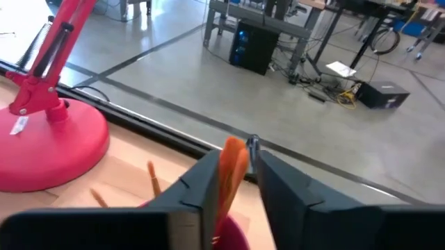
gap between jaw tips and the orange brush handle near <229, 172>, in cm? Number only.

0.9

